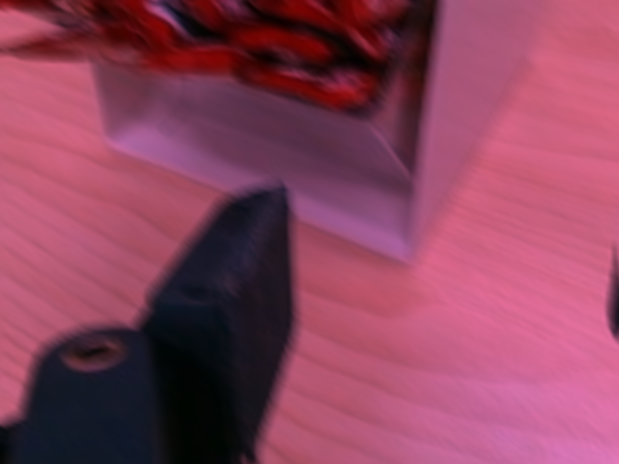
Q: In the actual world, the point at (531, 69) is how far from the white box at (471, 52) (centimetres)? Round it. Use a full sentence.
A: A string stretched from the point at (531, 69) to the white box at (471, 52) would measure 9 centimetres.
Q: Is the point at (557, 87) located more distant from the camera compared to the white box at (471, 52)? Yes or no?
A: yes
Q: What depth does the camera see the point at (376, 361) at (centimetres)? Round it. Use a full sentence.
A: The point at (376, 361) lies at roughly 20 centimetres from the camera.
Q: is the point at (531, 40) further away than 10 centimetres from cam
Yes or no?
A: yes
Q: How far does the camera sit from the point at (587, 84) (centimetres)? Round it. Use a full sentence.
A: From the viewpoint of this photo, the point at (587, 84) is 26 centimetres away.
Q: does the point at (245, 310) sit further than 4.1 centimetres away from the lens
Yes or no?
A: yes
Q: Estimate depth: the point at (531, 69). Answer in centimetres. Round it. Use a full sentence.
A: Seen from the camera, the point at (531, 69) lies at a depth of 27 centimetres.
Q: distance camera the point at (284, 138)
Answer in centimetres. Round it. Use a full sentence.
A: Looking through the camera, the point at (284, 138) is about 26 centimetres away.
